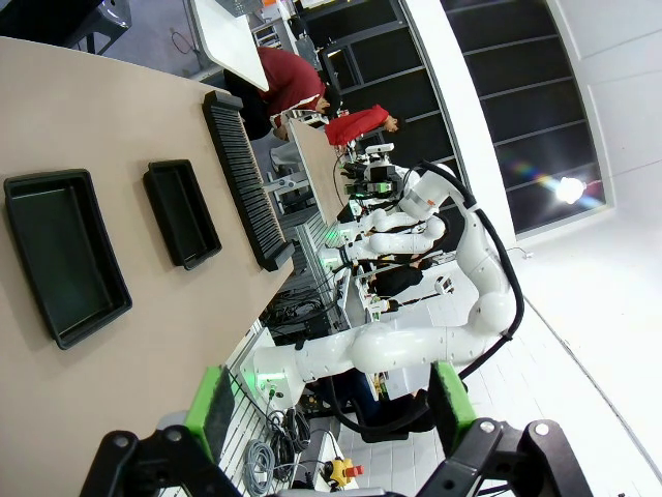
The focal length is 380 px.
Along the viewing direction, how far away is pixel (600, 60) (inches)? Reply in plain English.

Pixel (600, 60) lies at roughly 131.7 inches from the camera.

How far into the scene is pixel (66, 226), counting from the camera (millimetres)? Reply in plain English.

Pixel (66, 226) has a depth from the camera of 378 millimetres.

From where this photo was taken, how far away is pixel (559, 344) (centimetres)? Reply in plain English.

Pixel (559, 344) lies at roughly 275.9 centimetres from the camera.

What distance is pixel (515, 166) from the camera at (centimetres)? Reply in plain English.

Pixel (515, 166) has a depth from the camera of 452.4 centimetres.

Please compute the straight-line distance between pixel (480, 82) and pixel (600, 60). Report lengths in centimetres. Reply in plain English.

Pixel (600, 60) lies at a distance from pixel (480, 82) of about 171.4 centimetres.

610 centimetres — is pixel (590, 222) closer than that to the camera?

Yes.

